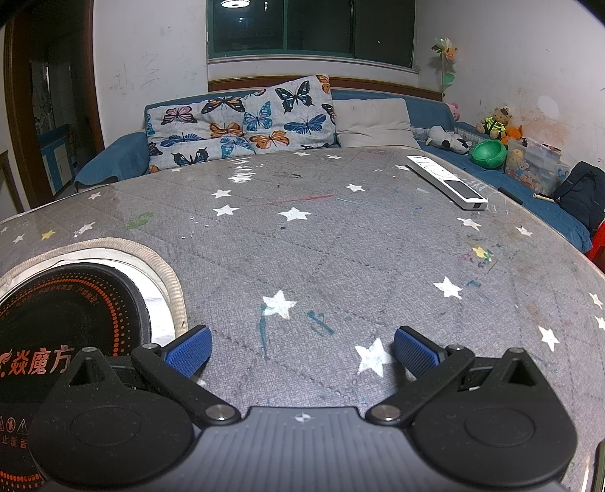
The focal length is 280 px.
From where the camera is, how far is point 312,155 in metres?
0.433

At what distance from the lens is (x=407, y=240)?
240 mm

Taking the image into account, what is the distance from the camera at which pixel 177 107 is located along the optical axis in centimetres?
133.6

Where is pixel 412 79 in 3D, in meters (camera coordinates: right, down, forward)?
(1.156, -1.918, 2.328)

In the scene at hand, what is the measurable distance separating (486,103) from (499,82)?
0.244m

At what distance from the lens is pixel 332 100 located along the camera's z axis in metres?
1.600

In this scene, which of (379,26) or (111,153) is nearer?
(111,153)

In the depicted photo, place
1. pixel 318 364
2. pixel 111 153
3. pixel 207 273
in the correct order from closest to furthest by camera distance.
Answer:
1. pixel 318 364
2. pixel 207 273
3. pixel 111 153

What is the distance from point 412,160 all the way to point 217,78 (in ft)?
7.247

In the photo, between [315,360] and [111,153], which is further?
[111,153]

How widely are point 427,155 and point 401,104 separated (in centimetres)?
157.9

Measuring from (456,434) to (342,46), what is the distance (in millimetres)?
3005

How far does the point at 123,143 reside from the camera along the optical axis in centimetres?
116.8

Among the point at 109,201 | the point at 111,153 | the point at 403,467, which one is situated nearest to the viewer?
the point at 403,467

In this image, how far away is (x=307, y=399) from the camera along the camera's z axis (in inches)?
4.98

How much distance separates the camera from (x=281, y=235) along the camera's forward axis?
241 mm

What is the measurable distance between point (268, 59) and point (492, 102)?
1890 millimetres

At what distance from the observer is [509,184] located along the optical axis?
4.194 ft

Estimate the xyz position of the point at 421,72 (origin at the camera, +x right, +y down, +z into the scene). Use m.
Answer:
(1.239, -1.977, 2.247)

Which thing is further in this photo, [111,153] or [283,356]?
[111,153]

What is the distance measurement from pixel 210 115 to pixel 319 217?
148.5cm

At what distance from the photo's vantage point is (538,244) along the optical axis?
24.6cm

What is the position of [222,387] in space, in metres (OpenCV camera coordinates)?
(-0.041, 0.064, 0.130)
